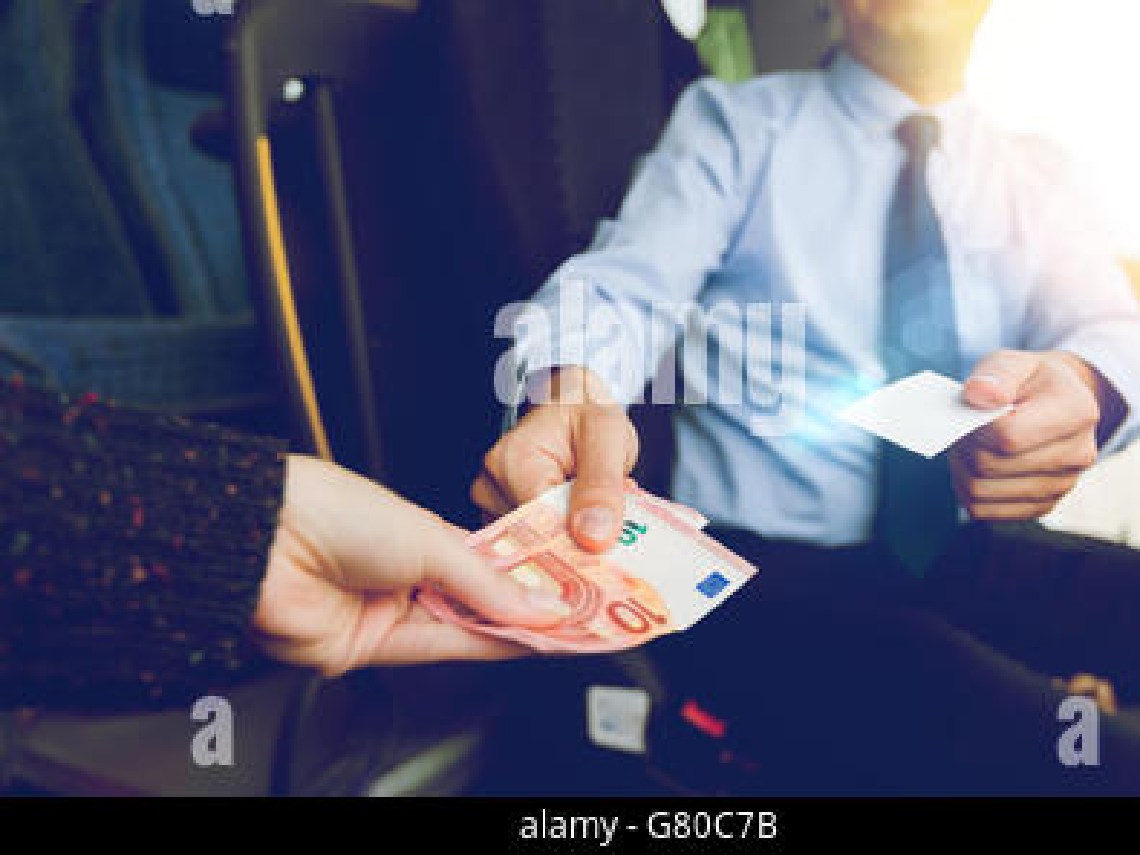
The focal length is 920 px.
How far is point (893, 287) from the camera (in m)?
0.82
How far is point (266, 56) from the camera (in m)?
0.69
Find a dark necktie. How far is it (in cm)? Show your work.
Position in the image: (910, 353)
Endpoints: (916, 116), (916, 573)
Span in the image = 573 - 116 = 457 px
True span ≈ 40.3 cm
Depth = focal length · true span / span in the image = 920 · 40.3 / 457 = 81.1 cm
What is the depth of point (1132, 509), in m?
1.00
